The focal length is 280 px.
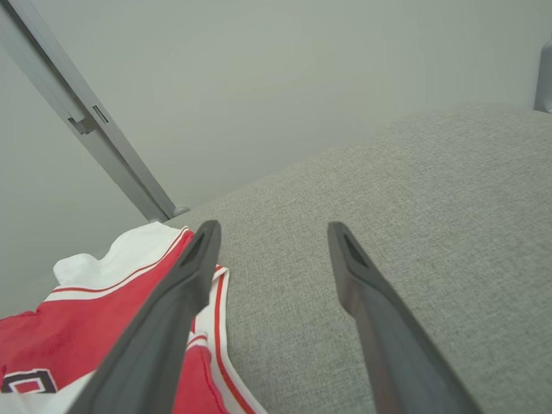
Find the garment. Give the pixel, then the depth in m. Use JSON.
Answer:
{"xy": [97, 311], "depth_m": 0.231}

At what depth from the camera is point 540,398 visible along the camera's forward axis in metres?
0.112

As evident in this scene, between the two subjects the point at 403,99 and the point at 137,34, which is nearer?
the point at 137,34

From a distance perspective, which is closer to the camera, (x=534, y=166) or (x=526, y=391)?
(x=526, y=391)

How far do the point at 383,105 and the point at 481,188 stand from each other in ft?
1.590

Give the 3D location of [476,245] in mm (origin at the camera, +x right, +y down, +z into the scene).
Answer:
(121, 23, 174)

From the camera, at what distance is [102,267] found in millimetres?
306

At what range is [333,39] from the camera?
0.547 metres

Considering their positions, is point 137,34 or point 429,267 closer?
point 429,267

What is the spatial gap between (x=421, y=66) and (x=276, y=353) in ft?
2.197

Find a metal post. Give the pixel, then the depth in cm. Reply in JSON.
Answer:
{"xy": [87, 121], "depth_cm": 52.3}

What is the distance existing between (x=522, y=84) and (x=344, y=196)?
0.752m

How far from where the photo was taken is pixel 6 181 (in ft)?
1.762

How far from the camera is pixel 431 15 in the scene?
0.565 metres

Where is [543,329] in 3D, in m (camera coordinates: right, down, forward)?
(0.123, 0.057, 0.130)

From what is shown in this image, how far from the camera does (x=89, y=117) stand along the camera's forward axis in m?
0.521

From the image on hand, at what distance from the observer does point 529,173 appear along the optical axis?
207 mm

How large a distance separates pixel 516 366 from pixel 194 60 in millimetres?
575

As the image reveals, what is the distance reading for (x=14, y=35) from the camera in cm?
43.0
